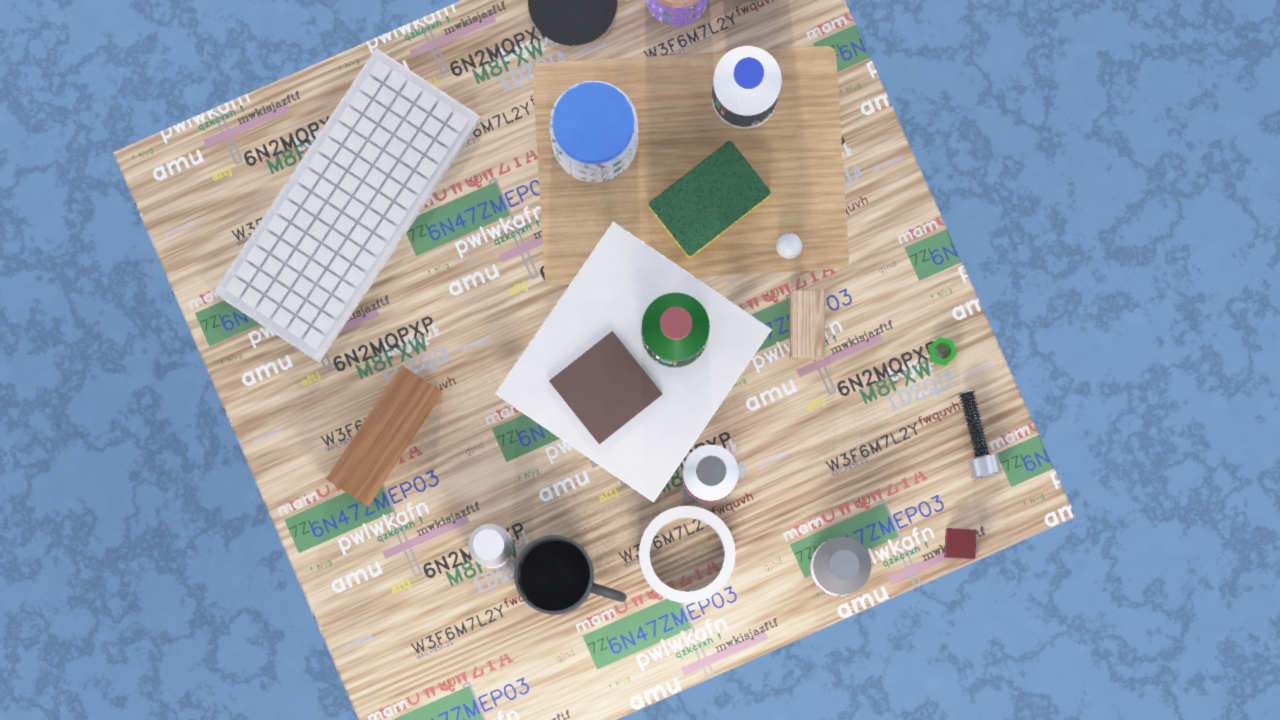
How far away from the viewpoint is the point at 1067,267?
4.620m

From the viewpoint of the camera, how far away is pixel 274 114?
4.028m

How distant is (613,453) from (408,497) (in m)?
0.292

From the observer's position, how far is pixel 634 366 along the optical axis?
3805mm

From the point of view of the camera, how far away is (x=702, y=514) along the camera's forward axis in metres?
3.949

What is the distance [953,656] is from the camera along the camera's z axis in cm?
458.6

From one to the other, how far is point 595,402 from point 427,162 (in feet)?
1.188

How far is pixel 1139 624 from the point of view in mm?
4589

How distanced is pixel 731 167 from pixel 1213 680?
39.52 inches

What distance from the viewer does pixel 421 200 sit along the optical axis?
13.146 ft

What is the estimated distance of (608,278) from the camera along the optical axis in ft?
12.515

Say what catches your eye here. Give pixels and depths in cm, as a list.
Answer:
- block (384, 435): 395.9 cm
- bottle (490, 546): 388.6 cm

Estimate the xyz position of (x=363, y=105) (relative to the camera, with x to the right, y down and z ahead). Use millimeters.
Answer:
(-283, -260, 4011)

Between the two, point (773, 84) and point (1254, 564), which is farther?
point (1254, 564)

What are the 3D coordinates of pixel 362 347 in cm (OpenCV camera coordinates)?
(-28.4, -1.3, 401.0)

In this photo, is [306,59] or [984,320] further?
[306,59]

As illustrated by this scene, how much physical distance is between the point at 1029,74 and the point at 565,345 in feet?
3.396
